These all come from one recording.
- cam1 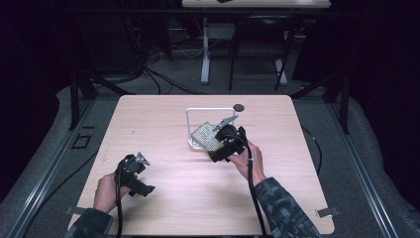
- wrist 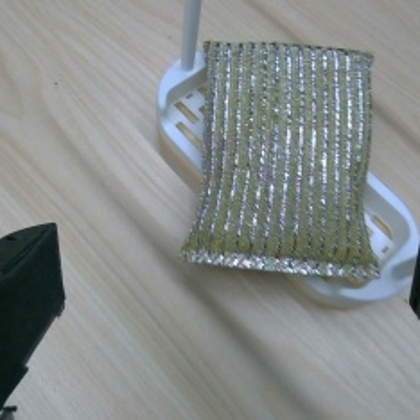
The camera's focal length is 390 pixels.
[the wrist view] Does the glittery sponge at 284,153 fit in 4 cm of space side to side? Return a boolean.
False
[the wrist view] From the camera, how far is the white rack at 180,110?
22.7 cm.
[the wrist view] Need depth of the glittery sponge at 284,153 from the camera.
19.5 cm.
